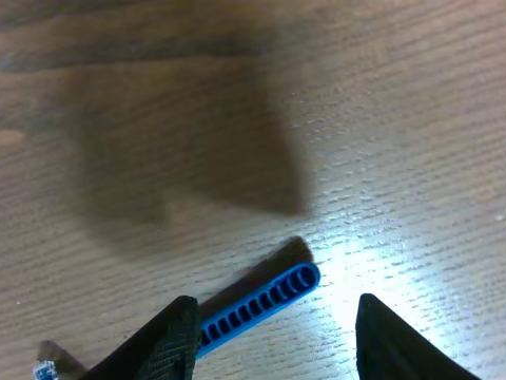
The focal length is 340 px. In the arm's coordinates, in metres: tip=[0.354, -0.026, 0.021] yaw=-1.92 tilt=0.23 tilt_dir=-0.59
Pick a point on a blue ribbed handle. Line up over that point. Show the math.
Blue ribbed handle: at (295, 281)
Where the gripper would land: (261, 262)
Error right in the image ≈ 0.012 m
Error up in the image ≈ -0.005 m
Image right, in the arm's axes = (cos(yaw), sin(yaw)) = (cos(-1.92), sin(-1.92)) = (-0.342, -0.940)
Image up, in the arm's axes = (-sin(yaw), cos(yaw)) = (0.940, -0.342)
Move = error right × image right + error up × image up = 0.012 × (-0.342, -0.940) + (-0.005) × (0.940, -0.342) = (-0.009, -0.010) m
New position = tip + move = (0.354, -0.026) + (-0.009, -0.010) = (0.345, -0.036) m
Length of the move = √((-0.009)² + (-0.010)²) = 0.013 m
Lined up before the move (within 0.02 m)? 0.013 < 0.02, so yes
